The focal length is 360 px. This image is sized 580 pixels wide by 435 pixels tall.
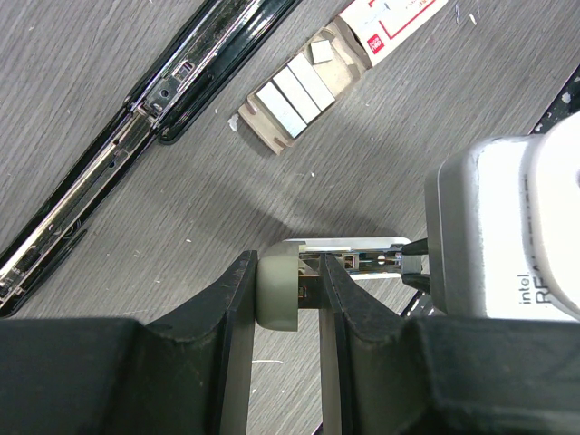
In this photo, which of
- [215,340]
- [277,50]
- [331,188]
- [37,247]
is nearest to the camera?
[215,340]

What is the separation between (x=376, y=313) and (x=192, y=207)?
174 millimetres

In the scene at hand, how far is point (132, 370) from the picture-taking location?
36 millimetres

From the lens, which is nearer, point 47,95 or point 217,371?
point 217,371

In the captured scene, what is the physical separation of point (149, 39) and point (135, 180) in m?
0.08

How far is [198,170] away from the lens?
0.23 m

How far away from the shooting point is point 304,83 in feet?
0.74

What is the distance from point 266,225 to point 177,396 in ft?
0.65

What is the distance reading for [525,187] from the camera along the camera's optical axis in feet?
0.21

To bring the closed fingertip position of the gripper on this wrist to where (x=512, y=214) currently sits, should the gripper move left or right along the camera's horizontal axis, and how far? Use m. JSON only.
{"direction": "right", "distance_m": 0.043}

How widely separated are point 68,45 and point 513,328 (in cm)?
24.6

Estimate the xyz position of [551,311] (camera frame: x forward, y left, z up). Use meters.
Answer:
(0.062, -0.046, -0.016)

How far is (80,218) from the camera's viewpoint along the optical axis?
19.6 cm

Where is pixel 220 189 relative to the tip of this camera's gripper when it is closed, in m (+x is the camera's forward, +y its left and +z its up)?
(0.085, 0.043, 0.036)

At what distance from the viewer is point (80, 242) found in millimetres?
222

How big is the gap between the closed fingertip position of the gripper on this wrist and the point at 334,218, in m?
0.11

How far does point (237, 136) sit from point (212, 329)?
17.9 cm

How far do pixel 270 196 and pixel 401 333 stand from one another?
20.6 centimetres

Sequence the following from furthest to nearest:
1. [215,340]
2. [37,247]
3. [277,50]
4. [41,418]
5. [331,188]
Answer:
[331,188], [277,50], [37,247], [215,340], [41,418]

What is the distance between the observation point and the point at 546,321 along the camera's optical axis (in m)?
0.04

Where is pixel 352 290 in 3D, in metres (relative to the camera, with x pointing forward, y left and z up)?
(0.100, -0.017, -0.020)

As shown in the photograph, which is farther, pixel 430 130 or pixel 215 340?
pixel 430 130

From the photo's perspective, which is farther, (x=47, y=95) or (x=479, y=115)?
(x=479, y=115)

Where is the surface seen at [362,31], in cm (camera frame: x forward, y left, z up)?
(22.0, -4.5, 11.7)

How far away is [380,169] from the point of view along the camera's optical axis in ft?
0.84

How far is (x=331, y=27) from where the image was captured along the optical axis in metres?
0.23

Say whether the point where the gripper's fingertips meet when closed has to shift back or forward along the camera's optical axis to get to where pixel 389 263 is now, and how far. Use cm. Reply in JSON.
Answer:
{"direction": "forward", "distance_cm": 8.5}
